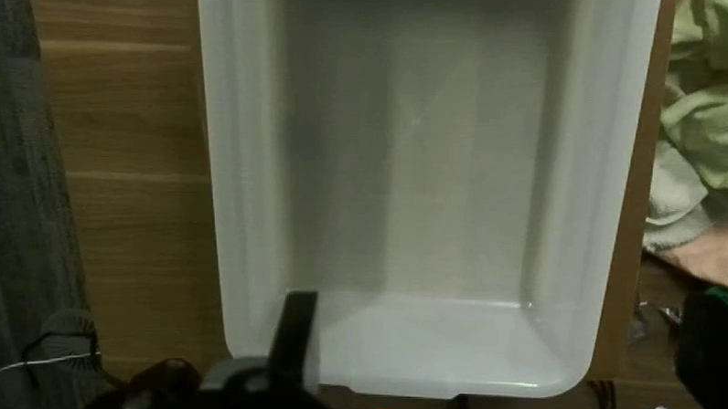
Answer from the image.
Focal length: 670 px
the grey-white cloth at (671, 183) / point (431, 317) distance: 37 cm.
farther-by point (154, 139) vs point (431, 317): 27 cm.
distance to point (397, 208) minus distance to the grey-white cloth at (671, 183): -20 cm.
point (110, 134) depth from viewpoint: 83 cm.
